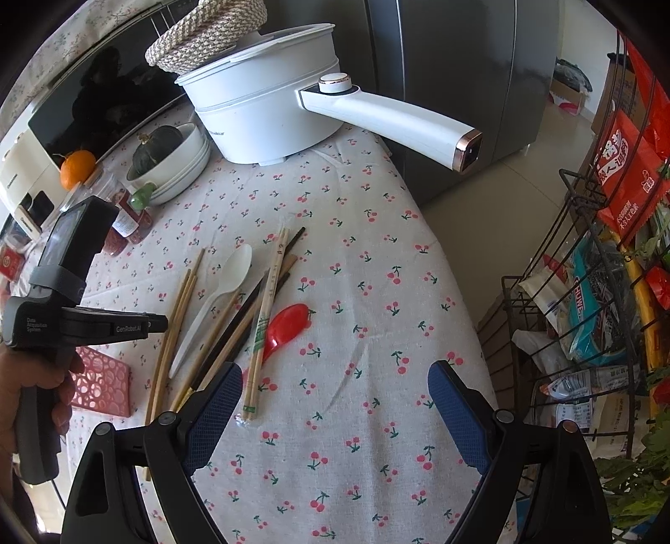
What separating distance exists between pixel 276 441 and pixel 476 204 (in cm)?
72.8

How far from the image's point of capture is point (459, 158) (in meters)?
0.161

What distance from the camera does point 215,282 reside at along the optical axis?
0.260m

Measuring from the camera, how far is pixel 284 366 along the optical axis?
20.6 cm

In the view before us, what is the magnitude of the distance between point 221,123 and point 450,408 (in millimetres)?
373

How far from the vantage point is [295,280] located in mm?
242

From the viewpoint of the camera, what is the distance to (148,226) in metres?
0.327

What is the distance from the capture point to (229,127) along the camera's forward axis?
0.865 feet

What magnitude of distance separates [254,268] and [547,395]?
0.340 metres

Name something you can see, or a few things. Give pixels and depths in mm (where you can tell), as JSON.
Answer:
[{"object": "pink basket", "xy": [103, 387]}, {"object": "red spoon", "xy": [289, 320], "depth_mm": 218}]

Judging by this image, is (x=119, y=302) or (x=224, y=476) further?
(x=119, y=302)

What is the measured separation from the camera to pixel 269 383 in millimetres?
201

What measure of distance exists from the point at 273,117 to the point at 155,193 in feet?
0.719

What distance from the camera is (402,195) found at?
26.9 centimetres

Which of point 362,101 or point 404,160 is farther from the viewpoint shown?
point 404,160

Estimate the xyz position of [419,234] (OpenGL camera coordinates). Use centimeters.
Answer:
(8.2, 6.0, -24.3)

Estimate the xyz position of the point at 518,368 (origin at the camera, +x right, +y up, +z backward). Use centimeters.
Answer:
(22.3, -9.1, -25.2)

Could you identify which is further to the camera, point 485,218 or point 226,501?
point 485,218
